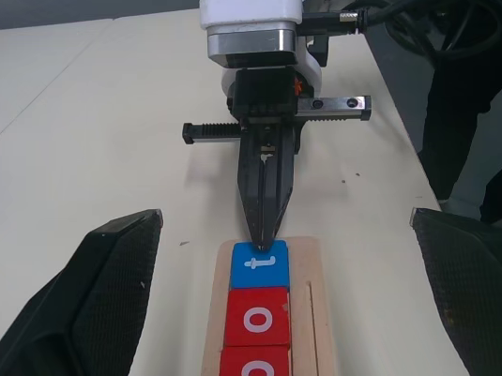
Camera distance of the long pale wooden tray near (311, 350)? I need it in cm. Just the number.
17.6
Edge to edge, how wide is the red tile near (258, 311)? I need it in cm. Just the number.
3.0
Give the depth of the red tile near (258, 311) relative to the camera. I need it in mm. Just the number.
181
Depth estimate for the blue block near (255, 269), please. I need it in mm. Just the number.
198
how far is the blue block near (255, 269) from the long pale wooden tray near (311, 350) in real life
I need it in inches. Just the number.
1.9
